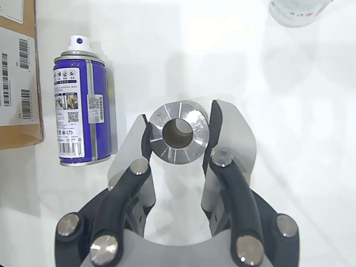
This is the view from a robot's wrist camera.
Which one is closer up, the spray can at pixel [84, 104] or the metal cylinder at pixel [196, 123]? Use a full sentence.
When the spray can at pixel [84, 104] and the metal cylinder at pixel [196, 123] are compared by distance to the camera, the closer is the metal cylinder.
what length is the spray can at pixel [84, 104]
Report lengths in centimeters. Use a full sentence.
In the real world, the longest dimension of the spray can at pixel [84, 104] is about 11.7 centimeters.
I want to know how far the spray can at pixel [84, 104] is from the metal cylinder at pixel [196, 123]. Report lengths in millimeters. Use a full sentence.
Measured point to point, the spray can at pixel [84, 104] and the metal cylinder at pixel [196, 123] are 110 millimeters apart.
